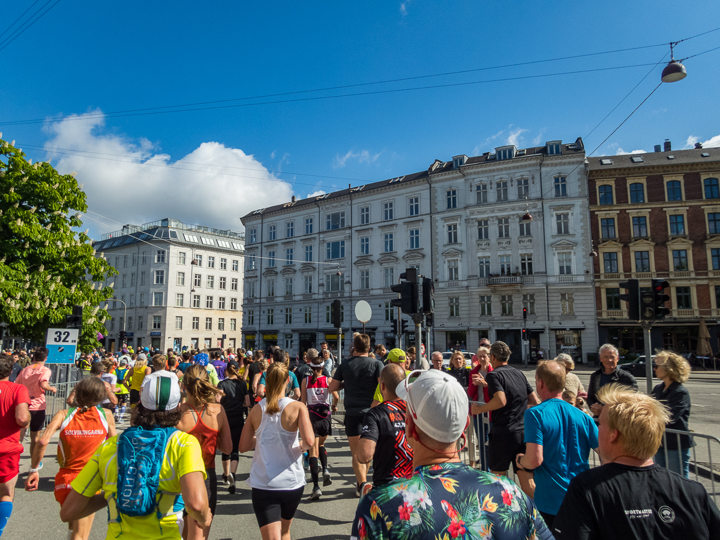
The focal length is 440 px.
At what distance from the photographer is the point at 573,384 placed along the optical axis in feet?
20.6

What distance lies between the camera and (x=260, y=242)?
5019cm

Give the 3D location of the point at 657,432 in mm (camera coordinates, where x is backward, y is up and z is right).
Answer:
(-1996, -734, 1339)

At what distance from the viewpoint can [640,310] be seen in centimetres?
965

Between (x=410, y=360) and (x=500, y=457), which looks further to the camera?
(x=410, y=360)

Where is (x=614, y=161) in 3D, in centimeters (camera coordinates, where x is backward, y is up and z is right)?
(-3841, 944, 2208)

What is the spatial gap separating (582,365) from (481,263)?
1069 cm

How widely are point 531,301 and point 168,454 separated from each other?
35191 millimetres

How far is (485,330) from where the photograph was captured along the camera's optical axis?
35.5 meters

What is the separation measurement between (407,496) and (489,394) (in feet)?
11.4

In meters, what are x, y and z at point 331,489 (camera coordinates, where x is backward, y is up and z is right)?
(-6.36, -3.15, -0.41)

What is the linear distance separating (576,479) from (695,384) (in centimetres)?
2525

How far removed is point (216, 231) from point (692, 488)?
7024cm

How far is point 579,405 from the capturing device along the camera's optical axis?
5355 mm

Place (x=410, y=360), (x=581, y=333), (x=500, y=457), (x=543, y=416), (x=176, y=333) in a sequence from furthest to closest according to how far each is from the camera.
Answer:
(x=176, y=333), (x=581, y=333), (x=410, y=360), (x=500, y=457), (x=543, y=416)

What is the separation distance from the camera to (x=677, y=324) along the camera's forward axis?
3288 cm

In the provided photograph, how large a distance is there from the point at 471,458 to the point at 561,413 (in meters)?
3.15

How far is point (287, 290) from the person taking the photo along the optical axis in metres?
46.6

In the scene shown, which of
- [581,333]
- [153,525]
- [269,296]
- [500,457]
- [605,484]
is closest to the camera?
[605,484]

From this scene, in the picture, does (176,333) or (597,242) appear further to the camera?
(176,333)

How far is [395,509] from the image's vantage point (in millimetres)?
1606

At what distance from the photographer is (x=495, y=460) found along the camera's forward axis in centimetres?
479

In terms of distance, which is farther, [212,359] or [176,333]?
[176,333]
